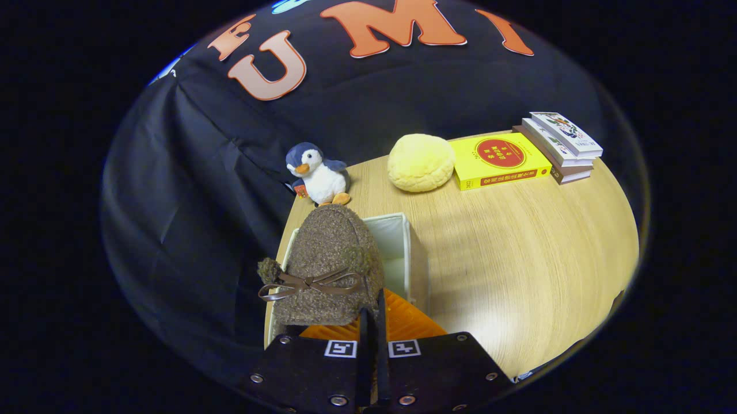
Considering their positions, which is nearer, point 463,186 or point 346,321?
point 346,321

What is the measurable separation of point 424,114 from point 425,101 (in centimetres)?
5.4

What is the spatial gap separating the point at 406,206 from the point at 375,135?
13.61 inches

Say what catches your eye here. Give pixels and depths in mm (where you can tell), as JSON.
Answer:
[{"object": "pale wooden tabletop", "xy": [518, 259], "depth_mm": 265}, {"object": "open storage box", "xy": [403, 242]}, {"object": "fuzzy brown shoe", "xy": [329, 259], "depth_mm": 141}, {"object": "red circle", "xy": [498, 160], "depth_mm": 370}]

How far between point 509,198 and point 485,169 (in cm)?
9.3

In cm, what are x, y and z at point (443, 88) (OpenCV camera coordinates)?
(20.5, -42.8, 40.9)

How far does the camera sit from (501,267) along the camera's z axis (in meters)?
0.274

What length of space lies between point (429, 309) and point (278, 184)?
86.8 cm

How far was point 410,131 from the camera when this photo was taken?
0.576 meters

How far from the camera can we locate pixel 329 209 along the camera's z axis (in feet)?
0.603

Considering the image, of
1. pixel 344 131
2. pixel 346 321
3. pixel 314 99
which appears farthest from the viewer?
pixel 344 131

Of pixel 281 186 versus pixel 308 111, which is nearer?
pixel 308 111

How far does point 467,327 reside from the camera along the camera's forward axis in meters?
0.237

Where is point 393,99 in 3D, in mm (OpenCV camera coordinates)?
(59, -403, 474)

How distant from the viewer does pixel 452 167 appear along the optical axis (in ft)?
1.262

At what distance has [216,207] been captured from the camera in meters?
0.603

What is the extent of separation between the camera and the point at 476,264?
301mm

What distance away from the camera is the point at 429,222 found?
0.397 meters
